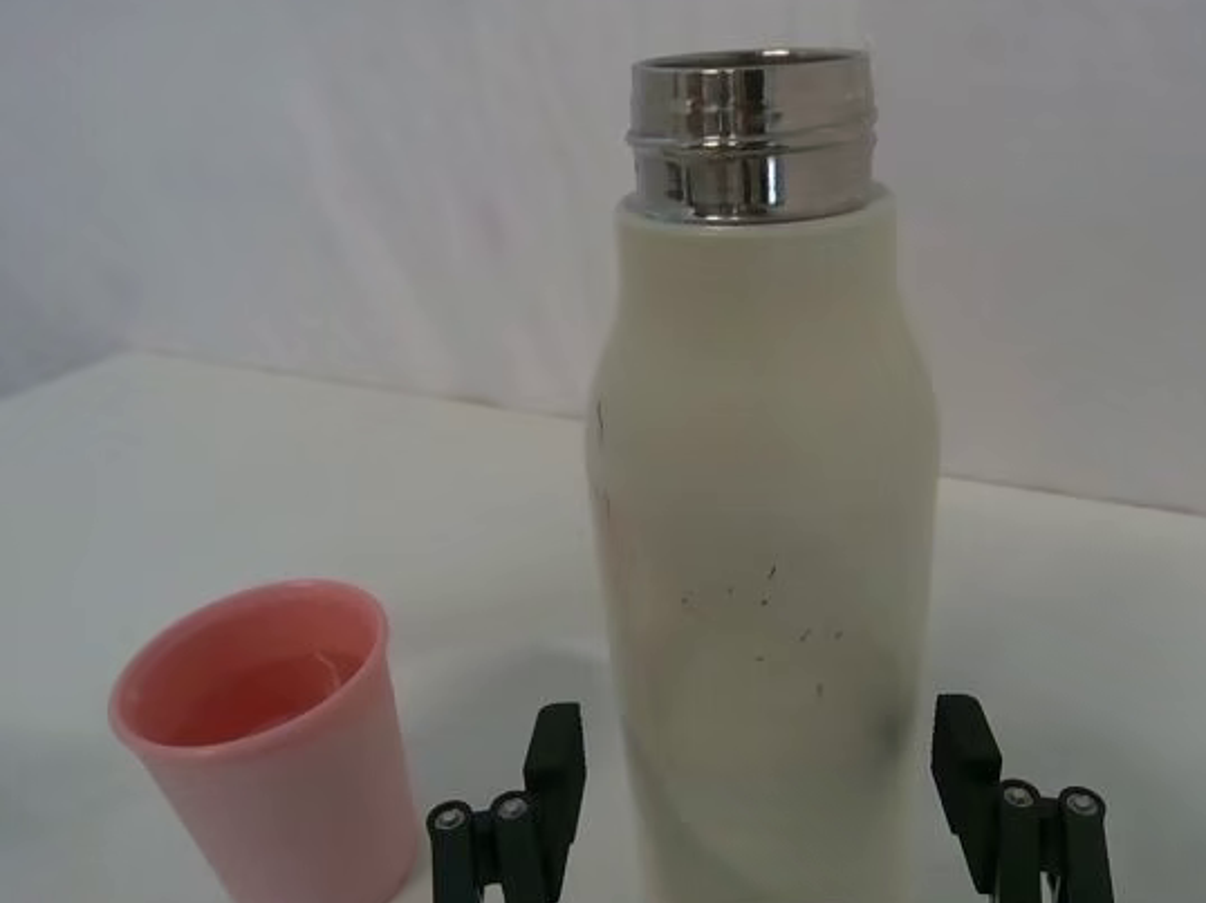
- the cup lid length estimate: 4.0 inches.
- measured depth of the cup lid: 8.3 inches.
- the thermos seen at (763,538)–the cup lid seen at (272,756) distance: 5.7 inches.
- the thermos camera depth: 5.7 inches.
